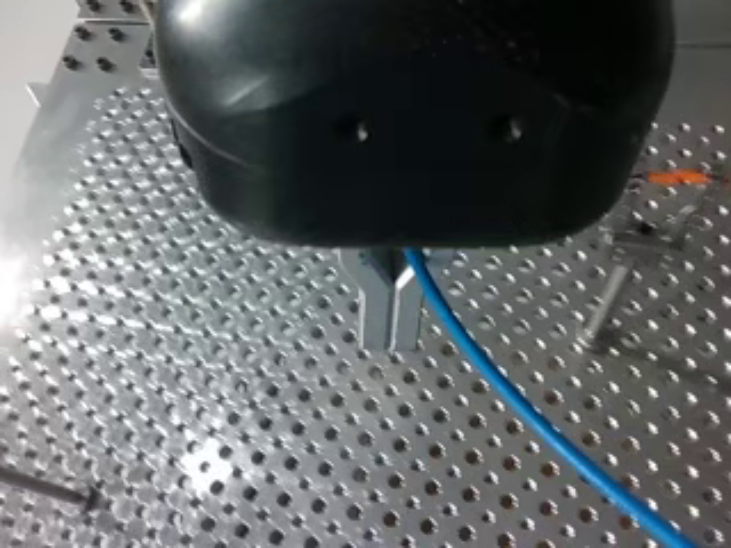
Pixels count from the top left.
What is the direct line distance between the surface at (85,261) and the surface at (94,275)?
around 1.4 centimeters
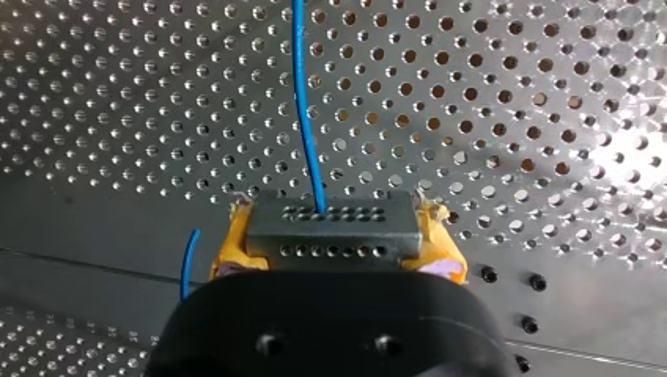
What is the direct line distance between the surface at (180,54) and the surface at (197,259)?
around 15.7 centimeters
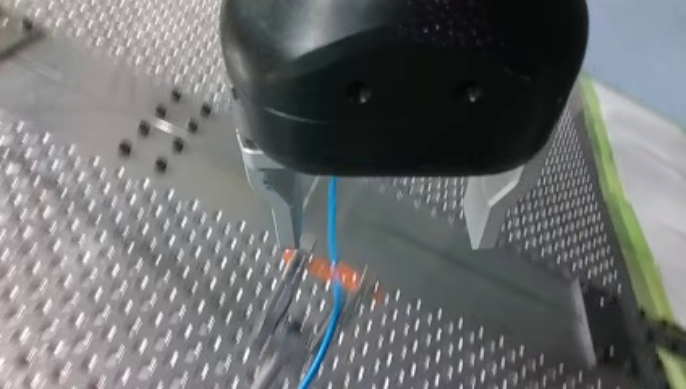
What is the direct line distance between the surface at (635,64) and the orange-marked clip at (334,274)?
around 102.5 centimeters
